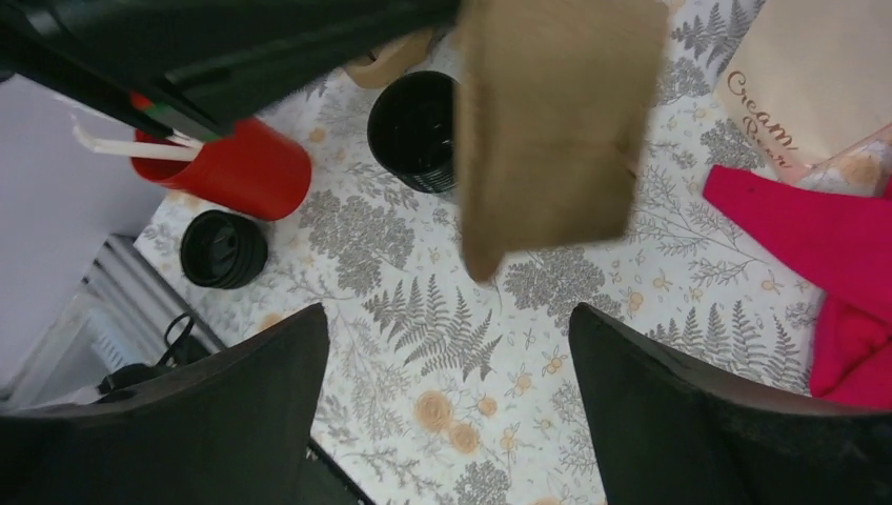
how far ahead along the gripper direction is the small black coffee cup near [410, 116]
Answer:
26.3 centimeters more.
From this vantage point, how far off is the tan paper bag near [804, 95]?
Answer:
The tan paper bag near [804, 95] sits about 31.6 centimeters away.
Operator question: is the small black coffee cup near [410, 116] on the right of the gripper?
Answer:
No.
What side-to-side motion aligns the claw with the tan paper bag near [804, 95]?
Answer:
24.9 centimeters to the right, roughly.
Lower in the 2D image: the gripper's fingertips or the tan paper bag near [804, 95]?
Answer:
In the 2D image, the gripper's fingertips appear lower than the tan paper bag near [804, 95].
